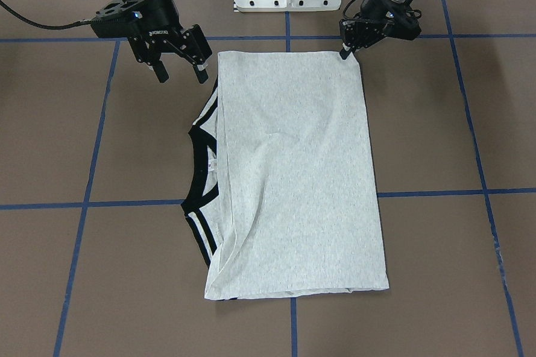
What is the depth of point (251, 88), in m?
0.924
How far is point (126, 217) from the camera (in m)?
0.807
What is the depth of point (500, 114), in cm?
93.4
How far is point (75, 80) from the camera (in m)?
0.924
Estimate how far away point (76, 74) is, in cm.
93.0
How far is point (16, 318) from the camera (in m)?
0.725
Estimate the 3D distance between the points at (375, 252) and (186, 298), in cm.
35.6
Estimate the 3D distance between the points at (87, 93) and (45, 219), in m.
0.286
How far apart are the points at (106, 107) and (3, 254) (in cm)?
33.4
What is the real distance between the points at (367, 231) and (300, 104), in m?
0.311
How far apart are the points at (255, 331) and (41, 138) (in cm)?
59.2
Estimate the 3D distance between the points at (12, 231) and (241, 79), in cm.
52.9
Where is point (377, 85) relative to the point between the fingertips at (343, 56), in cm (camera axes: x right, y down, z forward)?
7.8, 6.6, -0.2
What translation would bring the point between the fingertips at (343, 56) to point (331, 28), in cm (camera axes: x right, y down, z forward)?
-2.6, -8.2, 5.6
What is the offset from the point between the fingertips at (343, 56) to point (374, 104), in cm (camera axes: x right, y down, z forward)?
6.7, 11.1, -2.6
